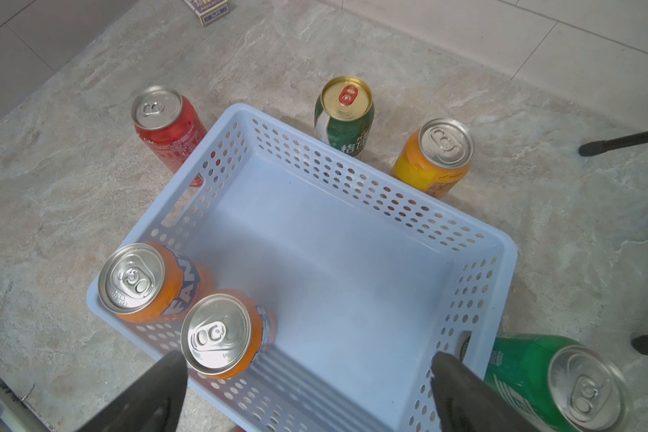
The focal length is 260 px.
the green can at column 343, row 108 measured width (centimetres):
6.3
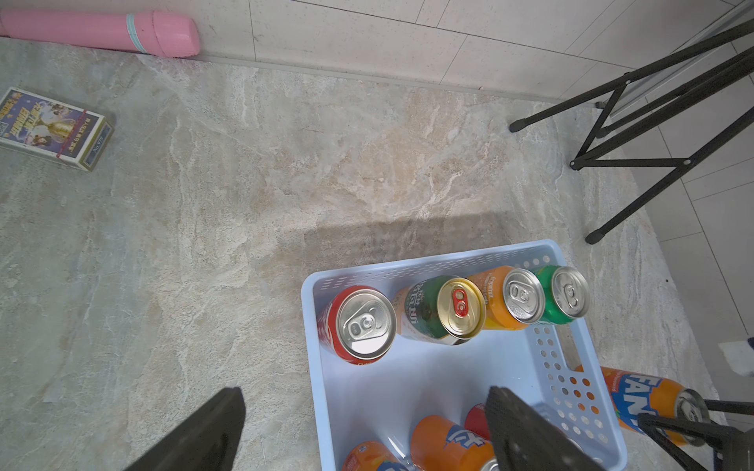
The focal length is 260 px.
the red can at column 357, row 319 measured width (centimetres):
6.0
